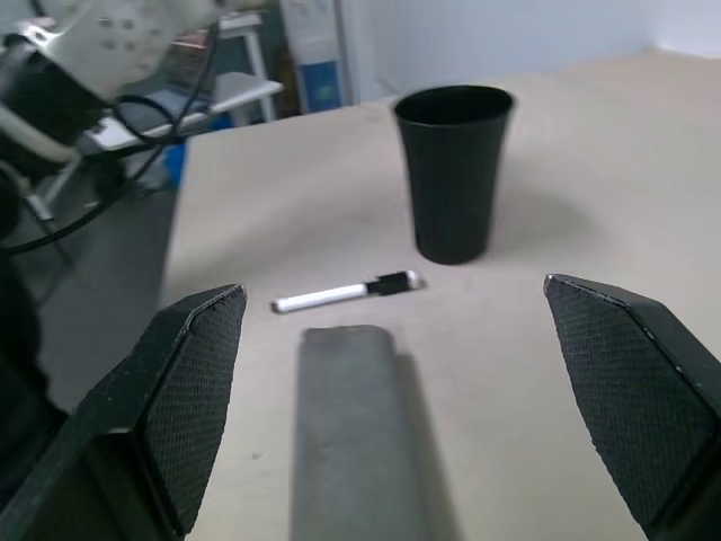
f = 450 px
Give the 3D distance separating the spot at 261,280 and the spot at 455,346.
=> About 16.9 centimetres
the depth at the spot at 455,346?
=> About 28.1 centimetres
In this picture, how far from the camera is the spot at 261,280?
=> About 36.6 centimetres
I need to know which is nearer the camera, the spot at 72,45 or the spot at 450,516.
=> The spot at 450,516
Could you check if the spot at 90,27 is closer to the camera than 10 centimetres?
=> No
